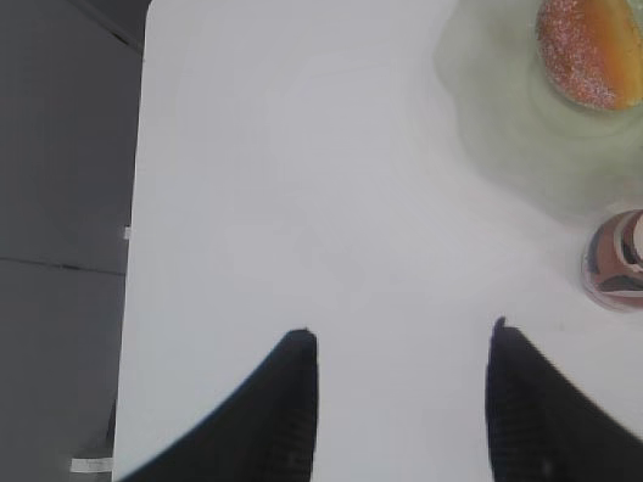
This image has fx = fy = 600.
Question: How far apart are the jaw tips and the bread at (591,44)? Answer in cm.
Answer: 33.5

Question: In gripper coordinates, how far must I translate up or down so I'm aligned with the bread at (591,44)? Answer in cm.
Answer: up: 3.5

